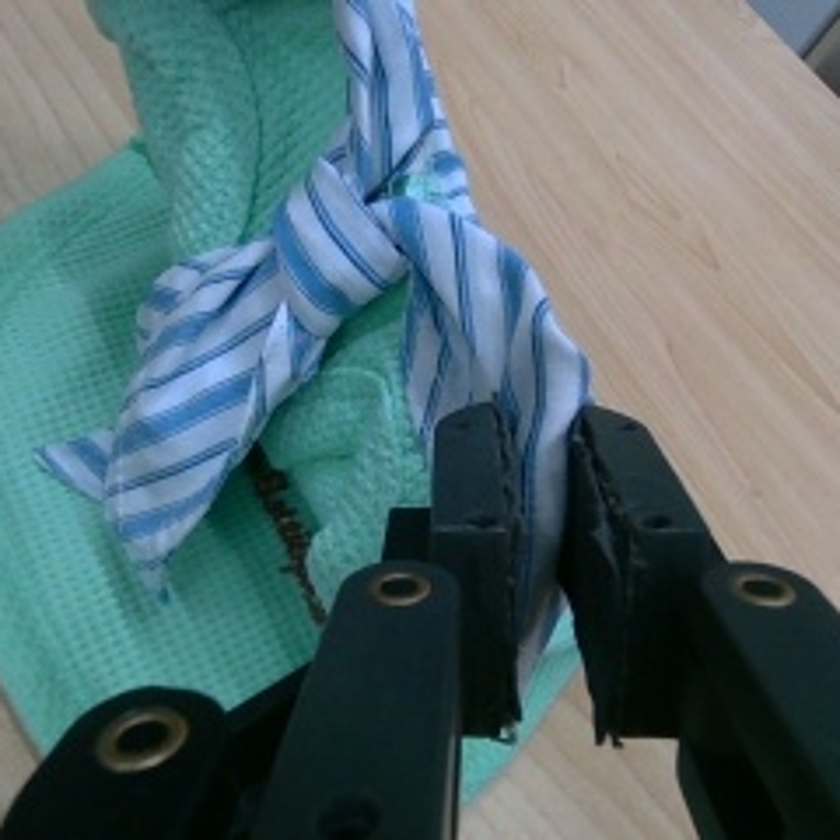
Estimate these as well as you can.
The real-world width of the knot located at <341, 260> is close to 15 mm.
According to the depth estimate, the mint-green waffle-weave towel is 171 mm from the camera.
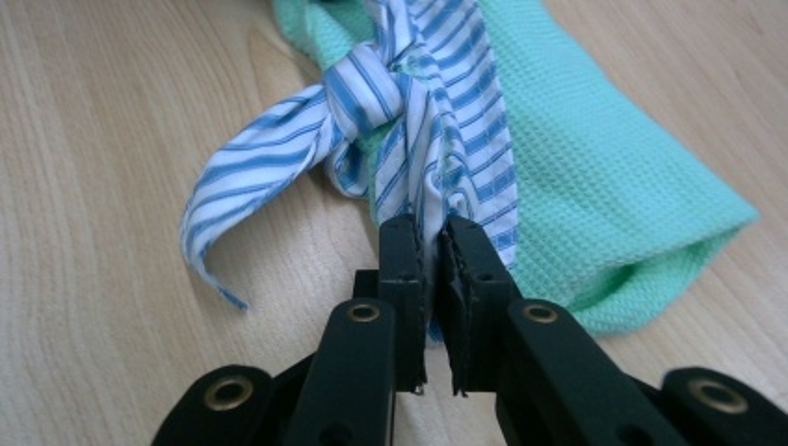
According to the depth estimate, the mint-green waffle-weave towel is 127 mm from the camera.
